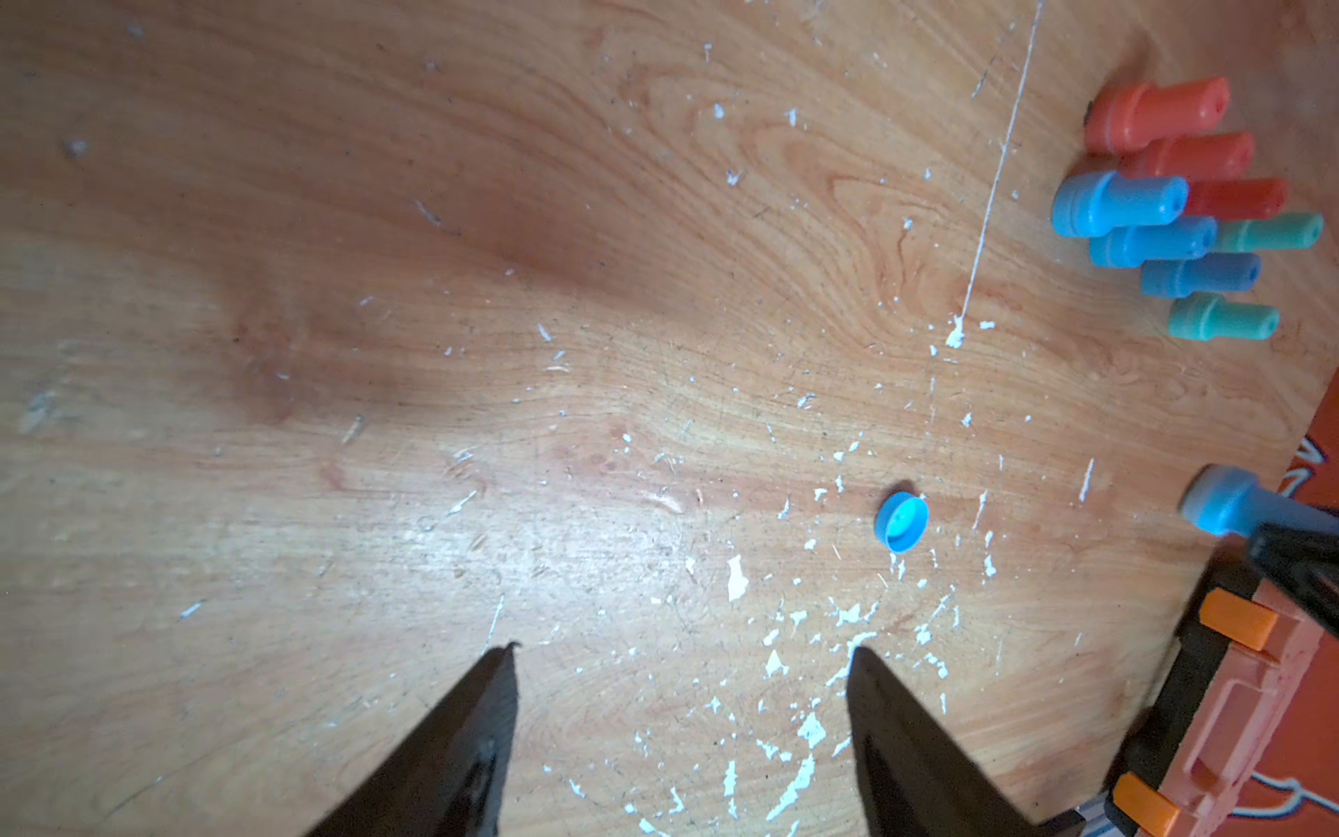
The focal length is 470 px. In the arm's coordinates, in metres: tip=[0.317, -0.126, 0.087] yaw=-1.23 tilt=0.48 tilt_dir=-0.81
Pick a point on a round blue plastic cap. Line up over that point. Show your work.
Round blue plastic cap: pixel (904, 515)
Spot straight below the gripper: (585, 511)
Offset right in the picture ≈ 0.150 m
Offset up in the picture ≈ -0.034 m
Picture right, in the arm's axes = (cos(yaw), sin(yaw)) = (cos(-1.23), sin(-1.23)) = (0.334, -0.942)
Picture up, in the arm's axes = (-sin(yaw), cos(yaw)) = (0.942, 0.334)
Move = offset right × picture right + offset up × picture up = 0.150 × (0.334, -0.942) + (-0.034) × (0.942, 0.334) = (0.018, -0.153) m
New position = tip + move = (0.317, -0.126) + (0.018, -0.153) = (0.335, -0.279) m
Distance to move = √(0.018² + (-0.153)²) = 0.154 m
Lined up already (within 0.02 m)? 0.154 ≥ 0.02, so no
